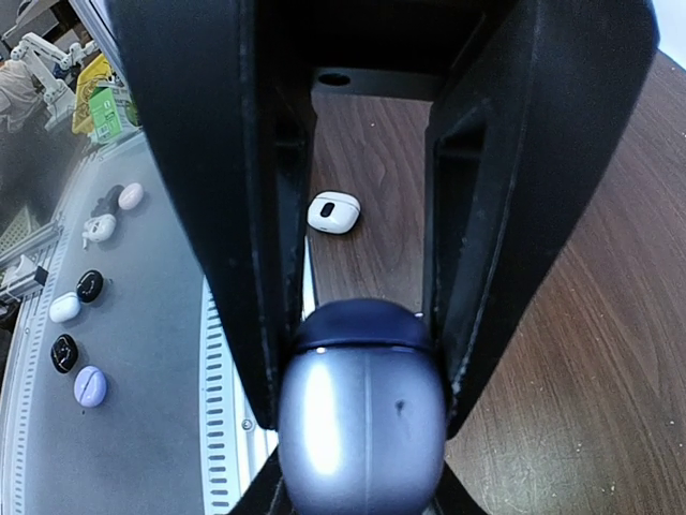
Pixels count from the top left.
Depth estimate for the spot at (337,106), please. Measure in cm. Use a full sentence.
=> Looking through the camera, the spot at (337,106) is about 51.3 centimeters away.
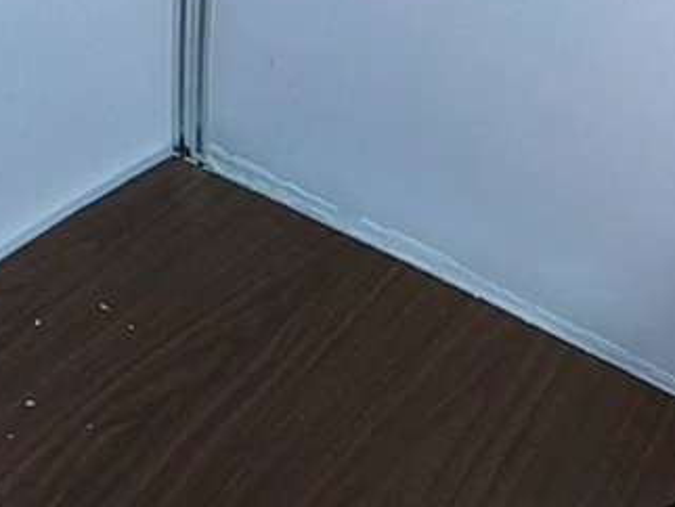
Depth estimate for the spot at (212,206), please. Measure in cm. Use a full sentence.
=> Looking through the camera, the spot at (212,206) is about 70.7 centimeters away.
